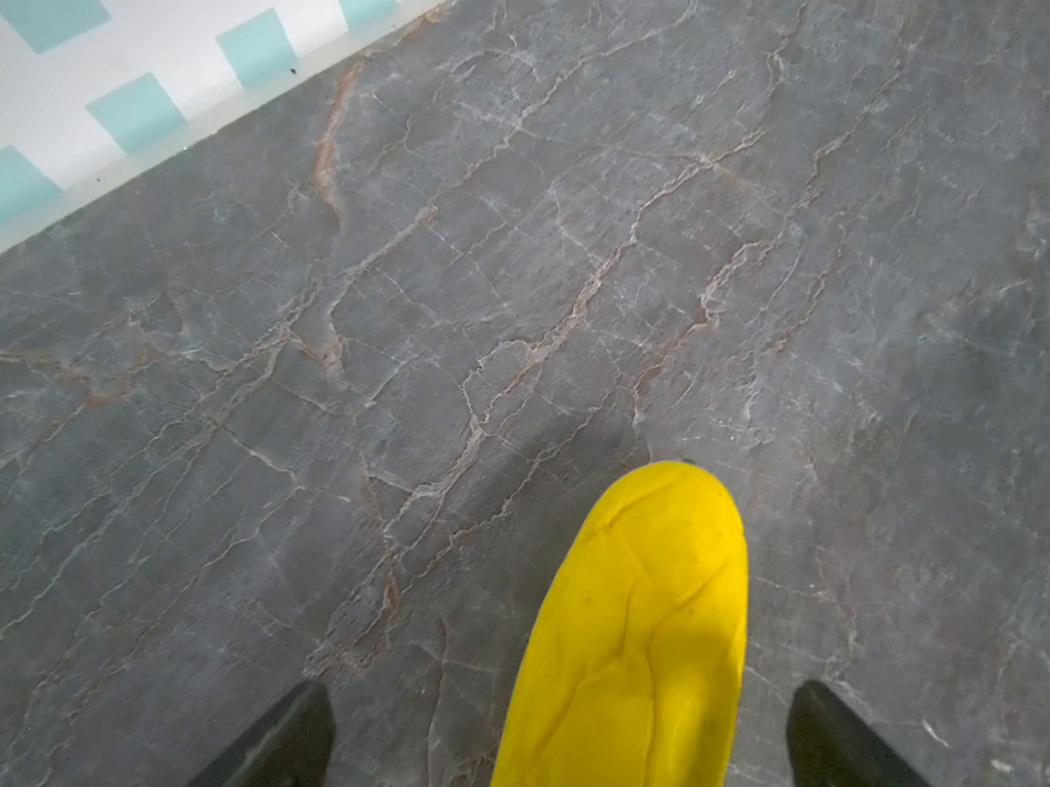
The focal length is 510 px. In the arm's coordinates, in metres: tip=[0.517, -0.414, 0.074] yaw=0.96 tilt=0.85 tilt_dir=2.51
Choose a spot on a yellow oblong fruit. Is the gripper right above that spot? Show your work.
Yellow oblong fruit: pixel (626, 693)
Going straight down, the gripper lands at: (549, 708)
Gap right in the picture ≈ 0.016 m
Gap up in the picture ≈ 0.003 m
Picture right, in the arm's axes = (cos(yaw), sin(yaw)) = (cos(0.96), sin(0.96)) = (0.574, 0.819)
Picture up, in the arm's axes = (-sin(yaw), cos(yaw)) = (-0.819, 0.574)
Move = gap right × picture right + gap up × picture up = 0.016 × (0.574, 0.819) + 0.003 × (-0.819, 0.574) = (0.007, 0.015) m
Target = tip + move = (0.517, -0.414) + (0.007, 0.015) = (0.524, -0.399) m
Distance to move = √(0.007² + 0.015²) = 0.017 m
Lined up (within 0.02 m)? 0.017 < 0.02, so yes
